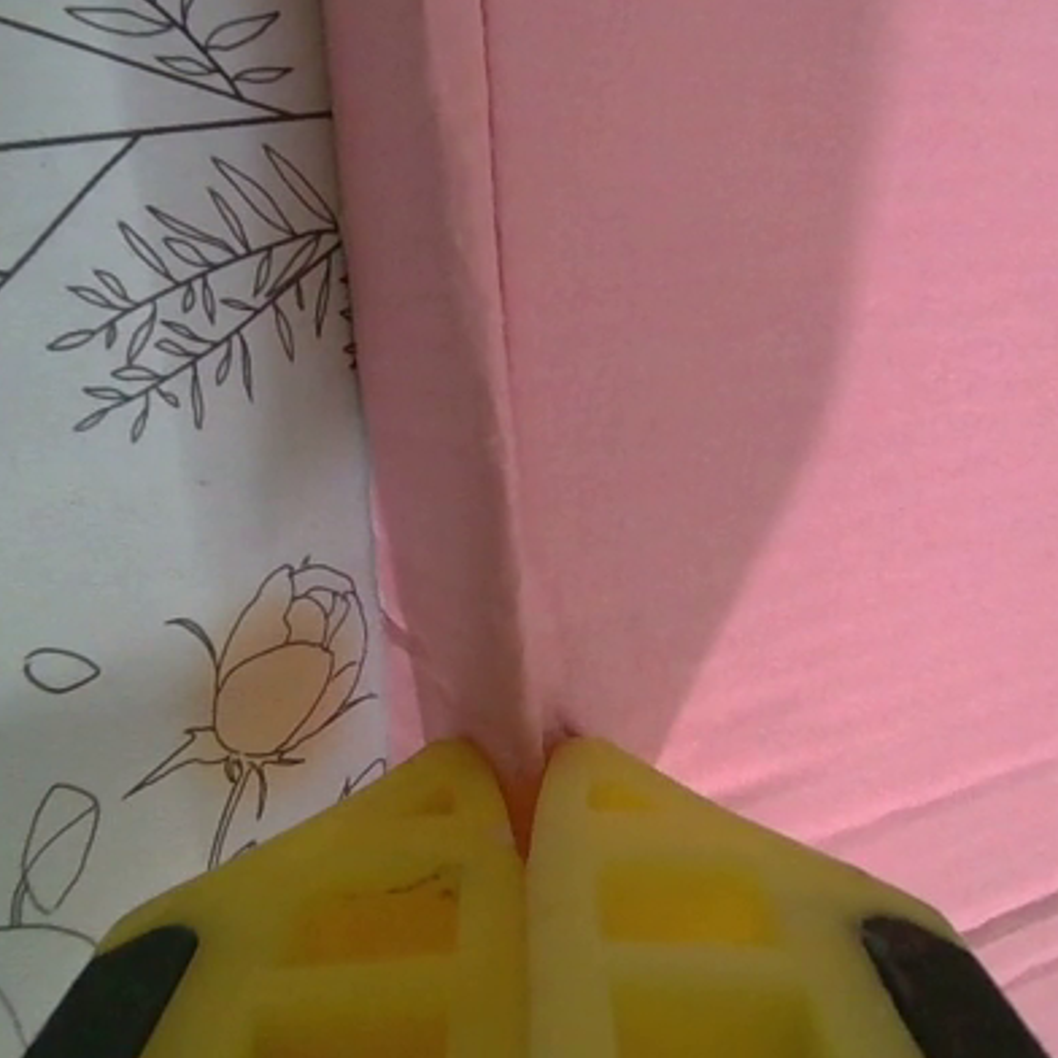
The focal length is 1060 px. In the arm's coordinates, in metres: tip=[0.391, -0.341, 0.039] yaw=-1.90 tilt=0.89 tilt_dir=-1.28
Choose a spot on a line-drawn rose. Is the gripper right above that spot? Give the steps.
Line-drawn rose: pixel (287, 667)
Where the gripper would land: (384, 757)
Offset right in the image ≈ -0.011 m
Offset up in the image ≈ 0.011 m
Image right, in the arm's axes = (cos(yaw), sin(yaw)) = (cos(-1.90), sin(-1.90)) = (-0.323, -0.946)
Image up, in the arm's axes = (-sin(yaw), cos(yaw)) = (0.946, -0.323)
Move = offset right × image right + offset up × image up = -0.011 × (-0.323, -0.946) + 0.011 × (0.946, -0.323) = (0.014, 0.007) m
Target = tip + move = (0.391, -0.341) + (0.014, 0.007) = (0.405, -0.334) m
Distance to move = √(0.014² + 0.007²) = 0.016 m
Lined up (within 0.02 m)? 0.016 < 0.02, so yes
